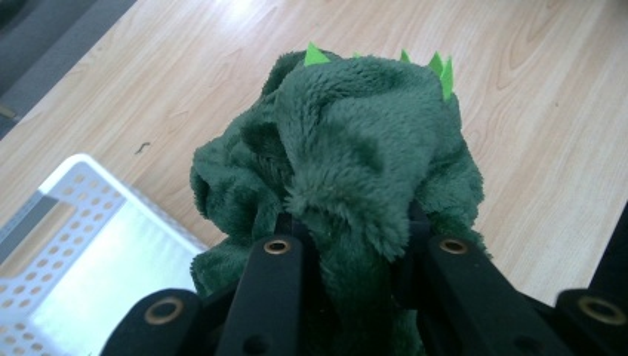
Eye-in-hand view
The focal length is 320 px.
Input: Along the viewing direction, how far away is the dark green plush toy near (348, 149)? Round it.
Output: approx. 3 inches
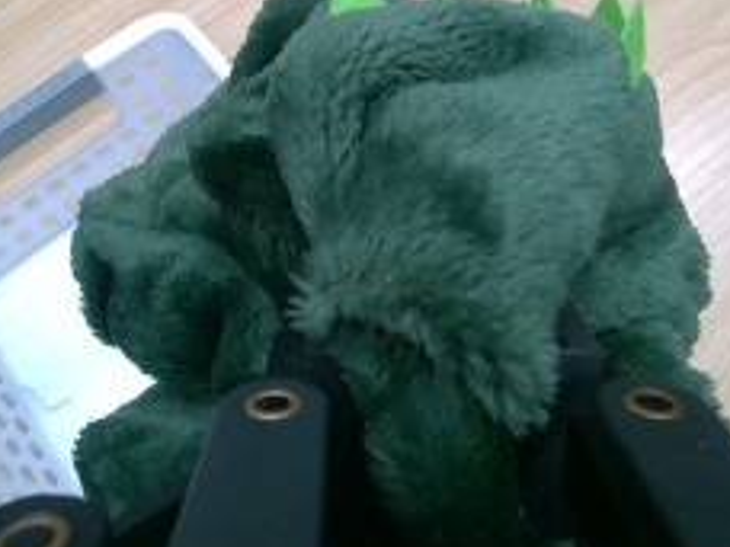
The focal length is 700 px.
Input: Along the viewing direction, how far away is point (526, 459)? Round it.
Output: approx. 3 inches
